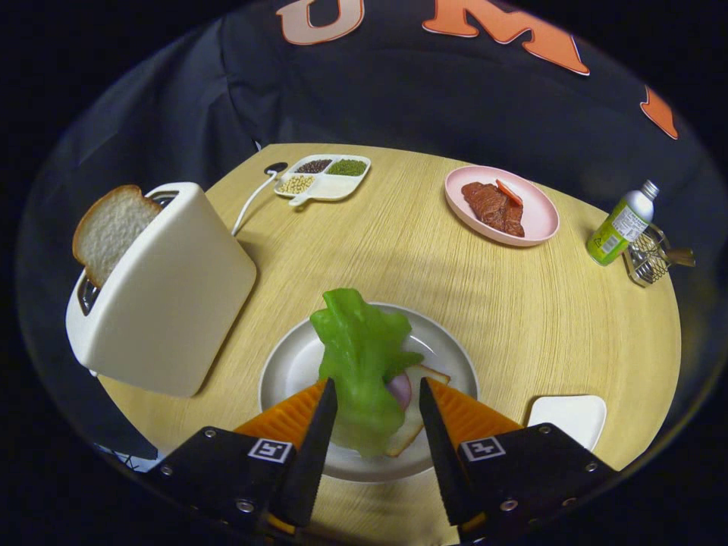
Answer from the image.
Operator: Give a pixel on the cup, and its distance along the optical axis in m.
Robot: I don't see any cup in this image.
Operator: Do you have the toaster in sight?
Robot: yep
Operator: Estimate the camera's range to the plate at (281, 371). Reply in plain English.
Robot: Relative to the camera, the plate at (281, 371) sits at a depth of 0.211 metres.
